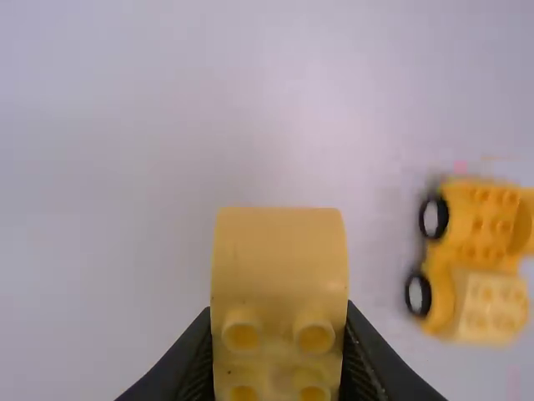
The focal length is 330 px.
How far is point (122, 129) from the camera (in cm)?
19.0
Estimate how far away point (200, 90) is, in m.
0.187
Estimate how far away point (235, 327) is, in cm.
7.3
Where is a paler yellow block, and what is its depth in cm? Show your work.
Pixel: (491, 305)
Edges: (485, 341), (492, 272)
Apparent size = sqrt((492 - 485)**2 + (341 - 272)**2) = 69 px
Real size ~ 3.8 cm
Depth = focal length * real size / apparent size = 330 * 3.8 / 69 = 18.2 cm
